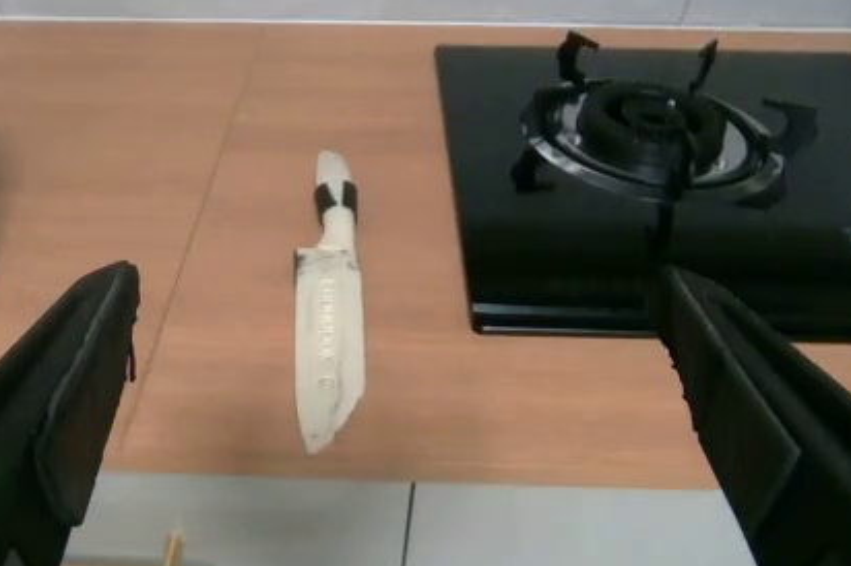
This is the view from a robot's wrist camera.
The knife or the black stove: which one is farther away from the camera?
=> black stove
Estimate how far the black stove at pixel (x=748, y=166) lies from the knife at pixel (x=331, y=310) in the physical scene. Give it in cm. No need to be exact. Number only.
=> 38
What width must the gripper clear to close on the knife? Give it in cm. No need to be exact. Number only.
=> 4
